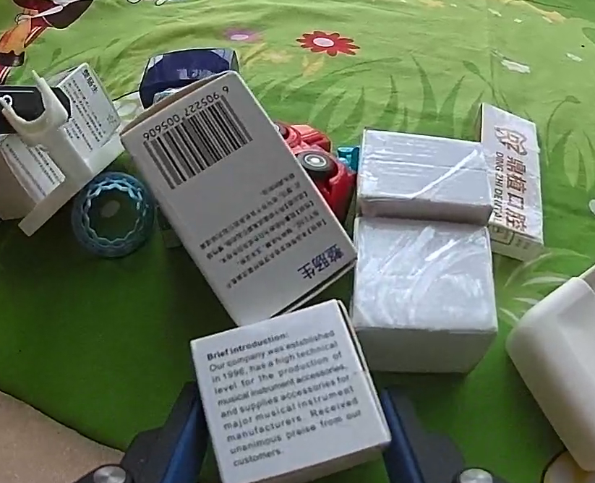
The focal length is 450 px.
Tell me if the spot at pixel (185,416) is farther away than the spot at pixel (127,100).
nope
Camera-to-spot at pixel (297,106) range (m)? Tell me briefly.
The camera is 0.227 meters from the spot at pixel (297,106).
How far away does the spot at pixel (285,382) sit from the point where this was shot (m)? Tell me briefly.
About 0.102 meters from the camera.
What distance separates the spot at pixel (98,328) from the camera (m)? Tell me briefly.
That's 0.156 meters.
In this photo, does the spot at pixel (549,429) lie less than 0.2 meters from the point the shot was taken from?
yep
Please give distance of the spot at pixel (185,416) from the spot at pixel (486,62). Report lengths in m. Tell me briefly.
Approximately 0.272 meters.
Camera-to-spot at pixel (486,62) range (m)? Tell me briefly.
0.257 meters, roughly.
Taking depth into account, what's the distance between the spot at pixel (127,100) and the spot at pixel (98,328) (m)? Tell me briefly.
approx 0.145 meters
